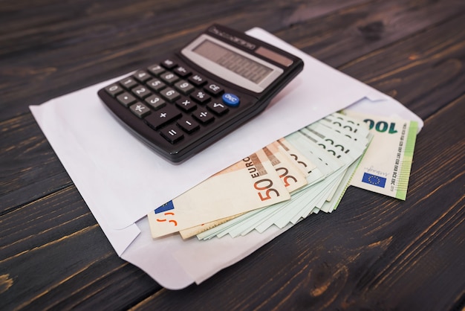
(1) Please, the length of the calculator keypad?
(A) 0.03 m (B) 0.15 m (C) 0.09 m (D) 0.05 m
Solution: (C)
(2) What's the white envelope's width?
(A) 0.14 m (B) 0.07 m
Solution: (A)
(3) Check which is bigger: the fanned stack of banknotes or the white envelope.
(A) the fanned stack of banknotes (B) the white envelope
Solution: (B)
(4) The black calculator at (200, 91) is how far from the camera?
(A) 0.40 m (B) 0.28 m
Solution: (A)
